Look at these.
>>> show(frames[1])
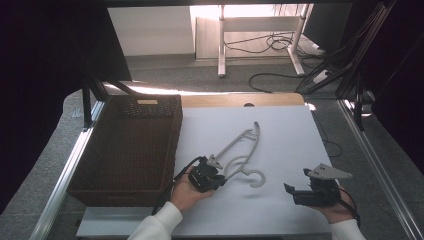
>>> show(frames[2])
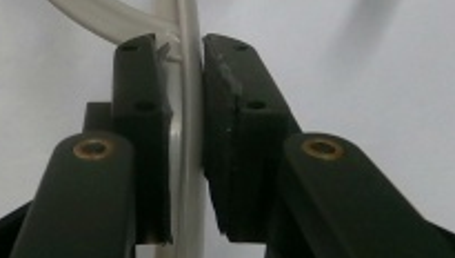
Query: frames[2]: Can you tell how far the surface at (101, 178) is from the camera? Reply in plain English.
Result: Estimated at 2.8 inches.
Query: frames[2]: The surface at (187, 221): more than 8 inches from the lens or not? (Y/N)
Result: N.
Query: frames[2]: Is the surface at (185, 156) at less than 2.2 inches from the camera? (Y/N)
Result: N.
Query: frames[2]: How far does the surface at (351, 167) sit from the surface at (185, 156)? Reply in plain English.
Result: It comes to 1.5 inches.
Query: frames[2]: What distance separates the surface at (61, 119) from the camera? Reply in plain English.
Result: About 5.1 inches.
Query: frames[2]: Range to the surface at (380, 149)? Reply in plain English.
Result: It's about 6.2 inches away.
